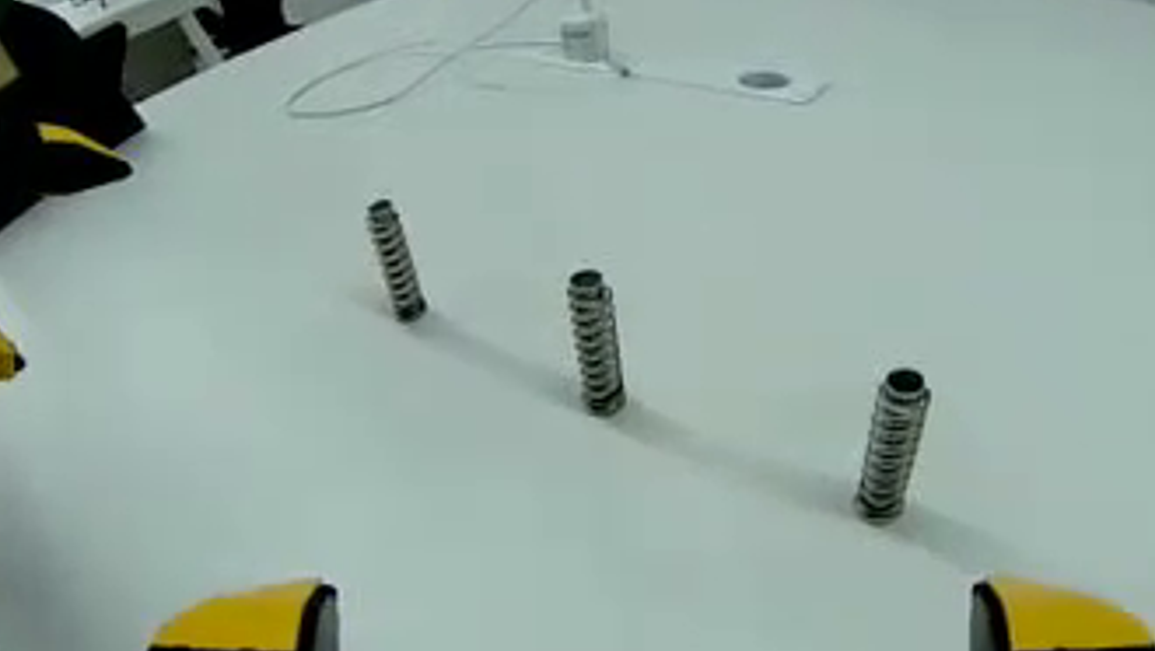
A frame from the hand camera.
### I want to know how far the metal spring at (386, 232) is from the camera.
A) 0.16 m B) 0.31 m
B

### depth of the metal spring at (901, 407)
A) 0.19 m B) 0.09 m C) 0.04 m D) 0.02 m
A

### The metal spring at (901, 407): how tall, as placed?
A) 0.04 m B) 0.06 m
B

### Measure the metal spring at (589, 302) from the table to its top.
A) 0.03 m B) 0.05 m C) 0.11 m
B

